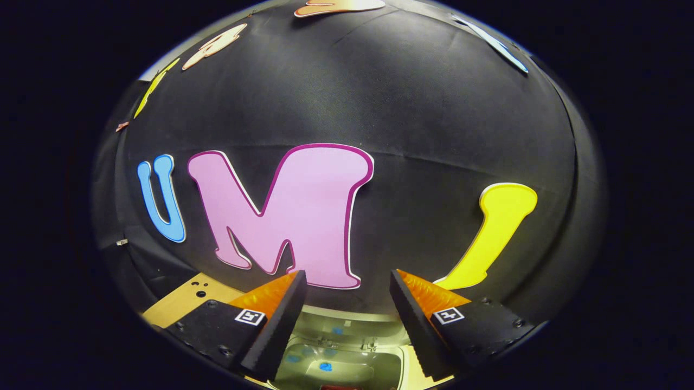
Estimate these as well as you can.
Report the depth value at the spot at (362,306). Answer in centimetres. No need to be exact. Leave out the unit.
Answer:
35
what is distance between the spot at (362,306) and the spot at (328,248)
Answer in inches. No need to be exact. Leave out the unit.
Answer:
9
